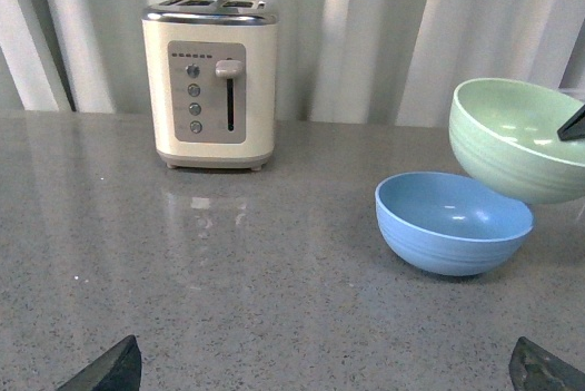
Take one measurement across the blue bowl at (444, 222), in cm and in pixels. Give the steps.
Real size ≈ 12.4 cm
Opposite edges: (378, 224), (532, 224)
Apparent size = 532 − 378 = 154 px
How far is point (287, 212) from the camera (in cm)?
48.3
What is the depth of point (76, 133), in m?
0.69
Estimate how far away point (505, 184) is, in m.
0.33
